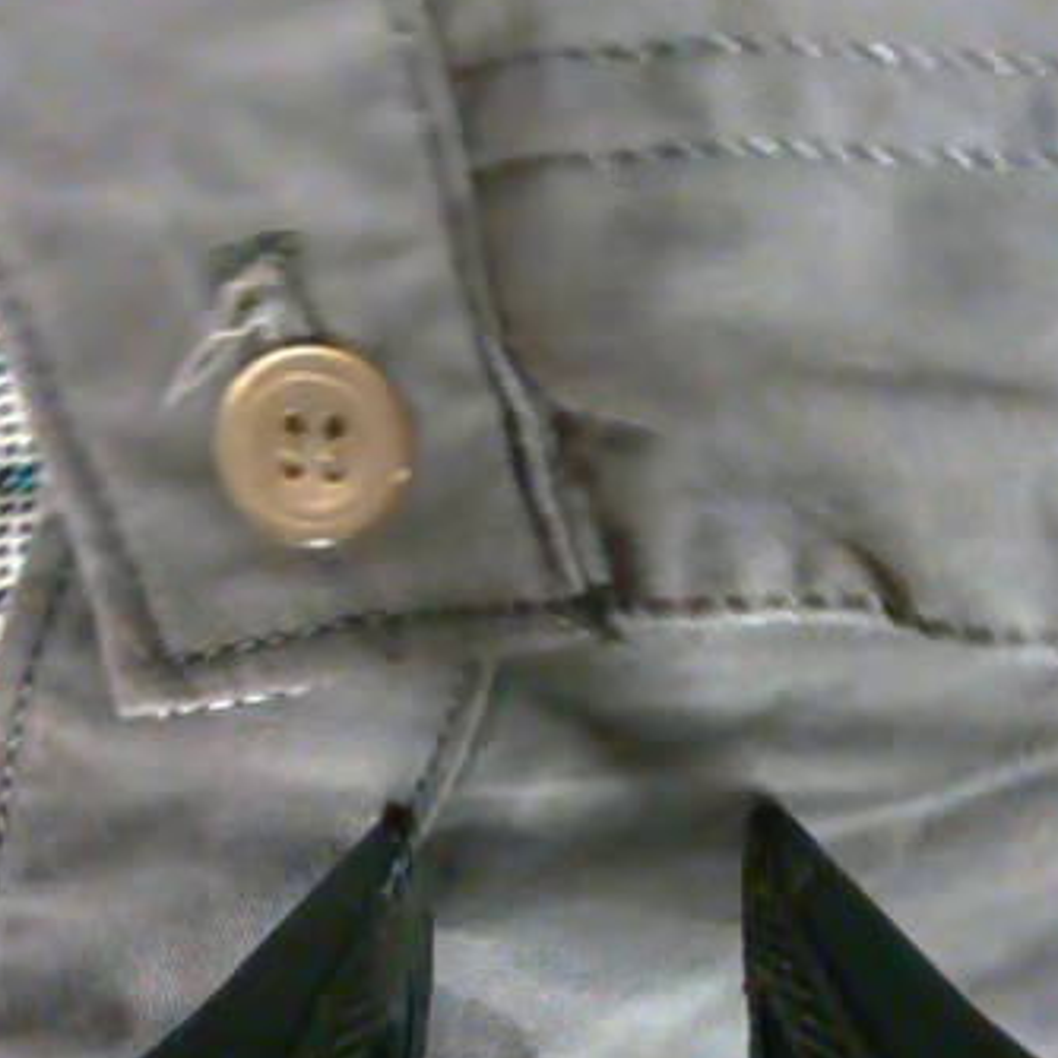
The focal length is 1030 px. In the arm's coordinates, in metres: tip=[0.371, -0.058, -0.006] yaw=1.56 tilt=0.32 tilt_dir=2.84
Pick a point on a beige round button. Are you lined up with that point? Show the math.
Beige round button: pixel (312, 445)
Where the gripper would land: (576, 831)
Offset right in the picture ≈ -0.024 m
Offset up in the picture ≈ 0.039 m
Picture right, in the arm's axes = (cos(yaw), sin(yaw)) = (cos(1.56), sin(1.56)) = (0.011, 1.000)
Picture up, in the arm's axes = (-sin(yaw), cos(yaw)) = (-1.000, 0.011)
Move = offset right · picture right + offset up · picture up = -0.024 · (0.011, 1.000) + 0.039 · (-1.000, 0.011) = (-0.039, -0.024) m
Target = tip + move = (0.371, -0.058) + (-0.039, -0.024) = (0.332, -0.082) m
Length of the move = √((-0.039)² + (-0.024)²) = 0.046 m
Lined up (within 0.02 m)? 0.046 ≥ 0.02, so no
